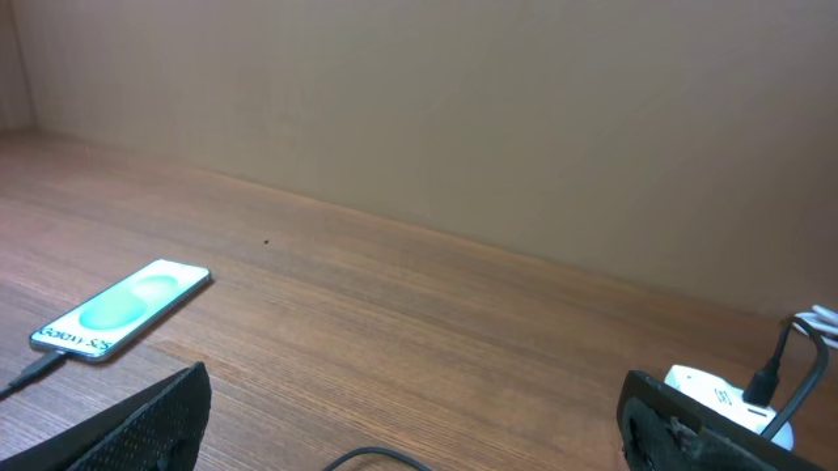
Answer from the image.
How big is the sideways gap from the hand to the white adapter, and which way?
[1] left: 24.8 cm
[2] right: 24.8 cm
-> [2]
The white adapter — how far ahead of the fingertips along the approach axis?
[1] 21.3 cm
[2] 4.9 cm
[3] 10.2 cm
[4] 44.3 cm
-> [1]
